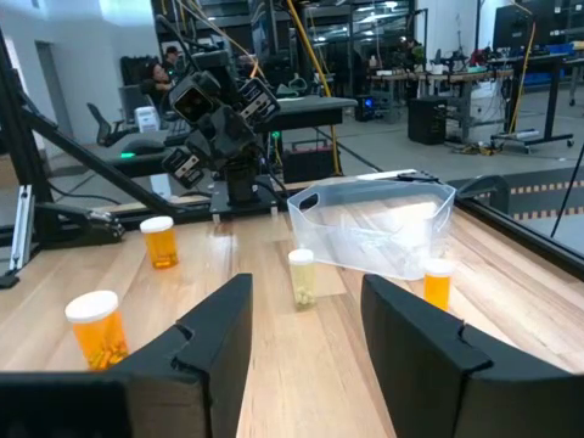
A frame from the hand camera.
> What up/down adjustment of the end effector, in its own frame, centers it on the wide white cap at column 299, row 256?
Down 5.0 inches.
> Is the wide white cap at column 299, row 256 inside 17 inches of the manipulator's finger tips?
Yes.
